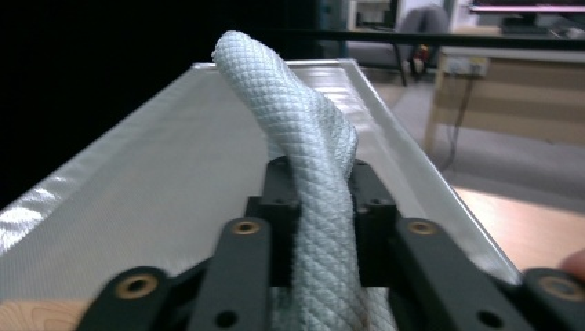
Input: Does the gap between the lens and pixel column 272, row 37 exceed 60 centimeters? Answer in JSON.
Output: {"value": true}
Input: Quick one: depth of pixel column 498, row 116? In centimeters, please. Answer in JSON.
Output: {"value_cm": 137.0}
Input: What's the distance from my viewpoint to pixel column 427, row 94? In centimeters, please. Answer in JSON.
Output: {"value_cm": 292.8}
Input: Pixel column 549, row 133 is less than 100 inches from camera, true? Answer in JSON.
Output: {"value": true}
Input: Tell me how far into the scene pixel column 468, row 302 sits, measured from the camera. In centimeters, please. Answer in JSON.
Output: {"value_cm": 4.8}
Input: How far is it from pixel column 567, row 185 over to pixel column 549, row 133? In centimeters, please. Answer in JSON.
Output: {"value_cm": 51.1}
